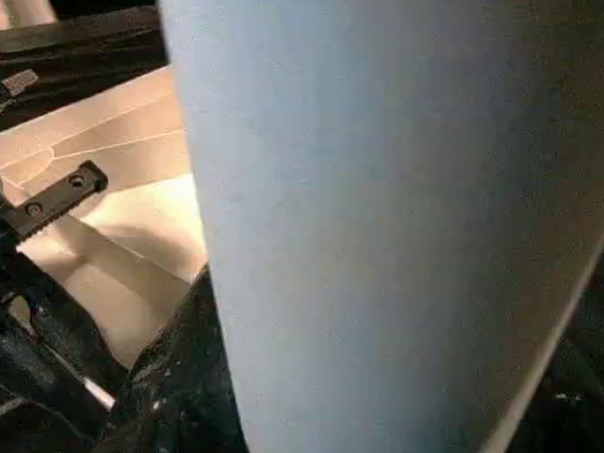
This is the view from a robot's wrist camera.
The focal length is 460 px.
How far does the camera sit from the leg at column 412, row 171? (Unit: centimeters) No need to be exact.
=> 5 cm
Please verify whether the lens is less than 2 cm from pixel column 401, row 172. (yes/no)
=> no
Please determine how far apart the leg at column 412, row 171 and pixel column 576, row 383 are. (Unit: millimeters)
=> 46 mm
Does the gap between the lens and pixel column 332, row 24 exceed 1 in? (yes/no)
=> yes
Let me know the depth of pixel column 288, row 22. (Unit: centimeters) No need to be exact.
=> 4 cm
